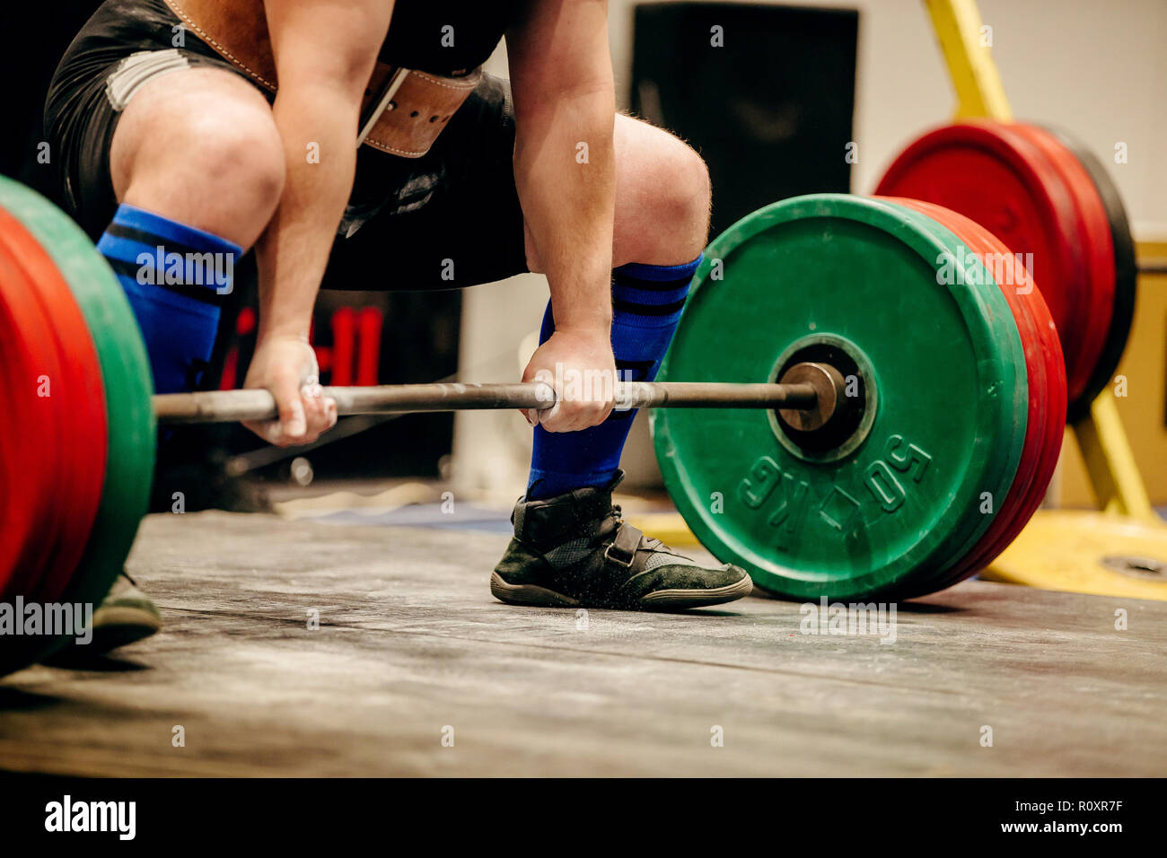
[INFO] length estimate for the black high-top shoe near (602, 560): 0.26 m
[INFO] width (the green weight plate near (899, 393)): 0.46 m
